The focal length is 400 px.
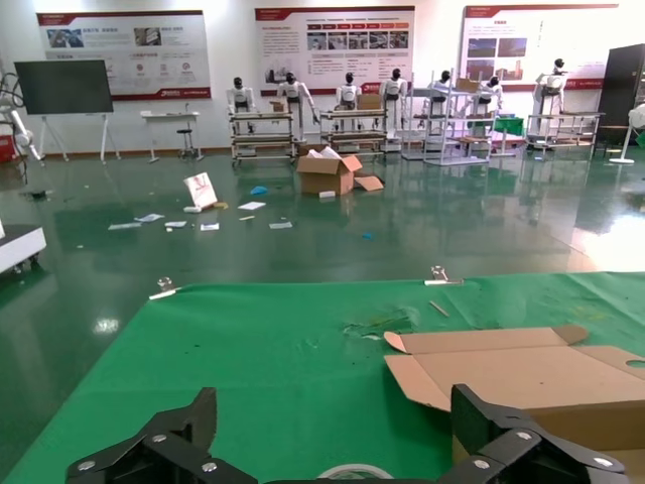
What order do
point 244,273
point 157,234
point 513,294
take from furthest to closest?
1. point 157,234
2. point 244,273
3. point 513,294

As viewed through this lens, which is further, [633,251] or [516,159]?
[516,159]

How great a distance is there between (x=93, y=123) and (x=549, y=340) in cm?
674.4

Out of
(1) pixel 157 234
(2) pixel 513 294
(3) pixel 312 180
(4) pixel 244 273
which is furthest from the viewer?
(3) pixel 312 180

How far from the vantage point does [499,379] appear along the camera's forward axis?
0.460 m

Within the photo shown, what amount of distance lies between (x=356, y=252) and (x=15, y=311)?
2055mm

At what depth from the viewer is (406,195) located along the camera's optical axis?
4.161m

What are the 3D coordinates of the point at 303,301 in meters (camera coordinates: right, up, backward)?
(-0.029, -0.112, -0.718)

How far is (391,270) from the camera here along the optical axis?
2.558 m

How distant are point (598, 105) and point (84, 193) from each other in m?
7.248

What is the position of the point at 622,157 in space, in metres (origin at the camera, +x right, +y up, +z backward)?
(4.247, 1.154, -5.487)

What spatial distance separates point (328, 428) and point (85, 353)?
1668 millimetres

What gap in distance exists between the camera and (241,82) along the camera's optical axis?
5.664 metres

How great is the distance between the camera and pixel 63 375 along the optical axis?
5.186 ft

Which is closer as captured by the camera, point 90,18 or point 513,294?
point 513,294

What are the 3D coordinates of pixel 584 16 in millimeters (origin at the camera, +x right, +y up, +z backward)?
(3758, 3176, -5562)

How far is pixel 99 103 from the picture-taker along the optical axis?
562.3 cm

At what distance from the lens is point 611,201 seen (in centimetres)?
383.6

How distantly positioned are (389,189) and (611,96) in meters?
4.115

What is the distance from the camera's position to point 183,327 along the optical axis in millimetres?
649

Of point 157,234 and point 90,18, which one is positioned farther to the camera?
point 90,18

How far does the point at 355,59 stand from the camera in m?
5.770

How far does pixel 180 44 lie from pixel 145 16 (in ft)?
1.877
